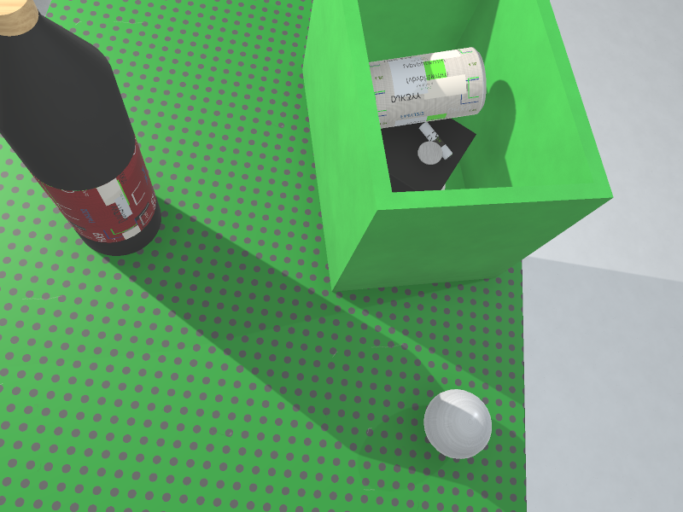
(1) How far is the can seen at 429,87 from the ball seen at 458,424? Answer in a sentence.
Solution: The ball seen at 458,424 lies at a distance from the can seen at 429,87 of about 32.4 cm.
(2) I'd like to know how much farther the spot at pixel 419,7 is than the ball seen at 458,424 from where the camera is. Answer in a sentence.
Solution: The distance from the camera to the spot at pixel 419,7 exceeds that to the ball seen at 458,424 by 9.1 cm.
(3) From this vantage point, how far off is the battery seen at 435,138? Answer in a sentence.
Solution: Along the camera's viewing axis, the battery seen at 435,138 is 55.7 cm out.
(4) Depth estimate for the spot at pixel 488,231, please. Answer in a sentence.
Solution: From the viewpoint of this photo, the spot at pixel 488,231 is 47.4 cm away.
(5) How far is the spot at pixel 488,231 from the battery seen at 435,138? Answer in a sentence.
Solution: The direct distance between the spot at pixel 488,231 and the battery seen at 435,138 works out to 13.4 cm.
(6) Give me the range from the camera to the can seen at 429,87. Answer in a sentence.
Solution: The camera sees the can seen at 429,87 at a depth of 51.7 cm.
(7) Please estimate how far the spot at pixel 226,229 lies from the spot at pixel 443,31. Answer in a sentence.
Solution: The vector from the spot at pixel 226,229 to the spot at pixel 443,31 has a length of 34.9 cm.
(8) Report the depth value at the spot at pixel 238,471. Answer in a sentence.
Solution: The depth of the spot at pixel 238,471 is 52.0 cm.
